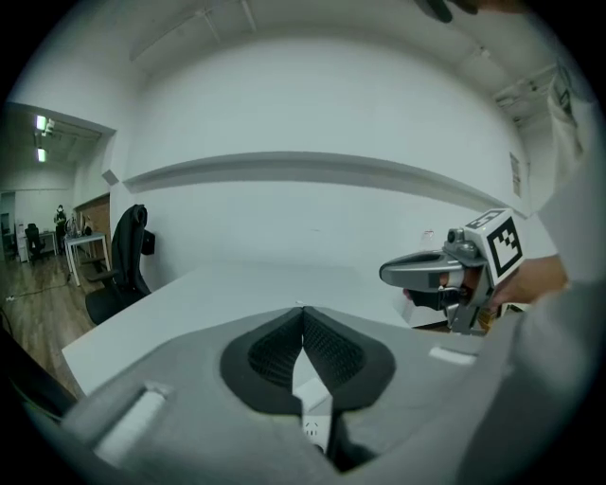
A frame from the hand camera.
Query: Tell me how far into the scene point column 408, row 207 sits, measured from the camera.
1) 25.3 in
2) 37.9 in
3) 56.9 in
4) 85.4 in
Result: 2
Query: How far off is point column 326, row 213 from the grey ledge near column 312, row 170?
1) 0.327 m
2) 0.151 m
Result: 1
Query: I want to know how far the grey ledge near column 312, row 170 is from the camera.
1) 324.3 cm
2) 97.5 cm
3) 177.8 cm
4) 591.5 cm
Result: 2
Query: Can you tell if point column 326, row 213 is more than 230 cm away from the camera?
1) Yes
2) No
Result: 2
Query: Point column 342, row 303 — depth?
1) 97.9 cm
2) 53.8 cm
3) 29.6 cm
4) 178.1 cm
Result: 2
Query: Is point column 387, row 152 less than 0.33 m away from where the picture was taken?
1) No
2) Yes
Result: 1
